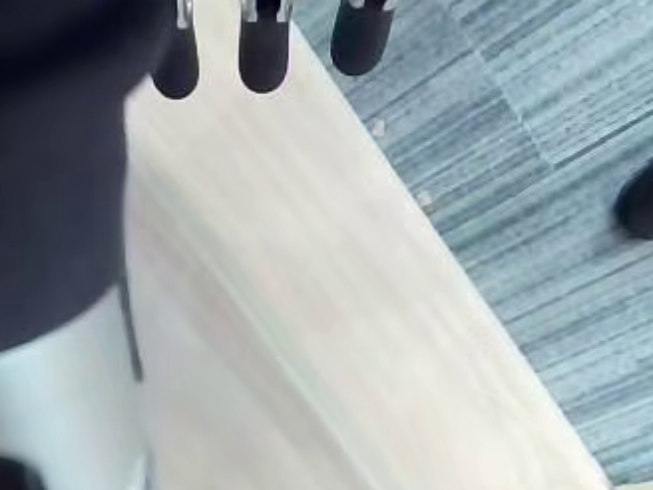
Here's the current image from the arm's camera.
Q1. What's the camera's distance to the spot at column 429, row 178? Answer in cm. Reply in plain English.
A1. It's roughly 64 cm from the lens.

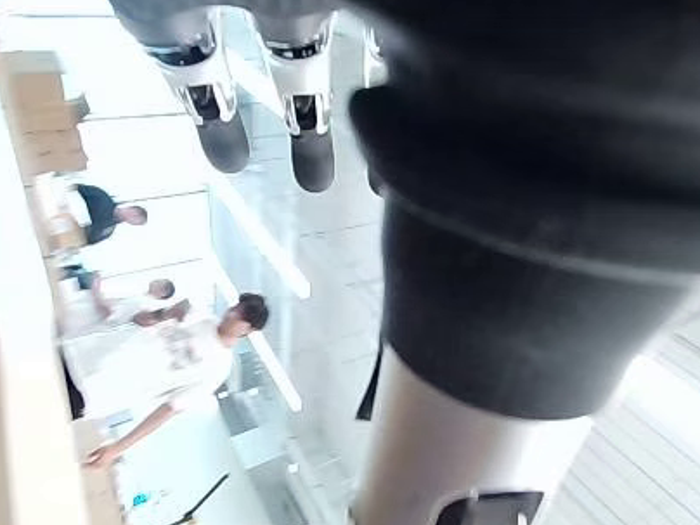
Q2. What's the camera's distance to the spot at column 664, row 314? Answer in cm. Reply in plain English.
A2. It's roughly 11 cm from the lens.

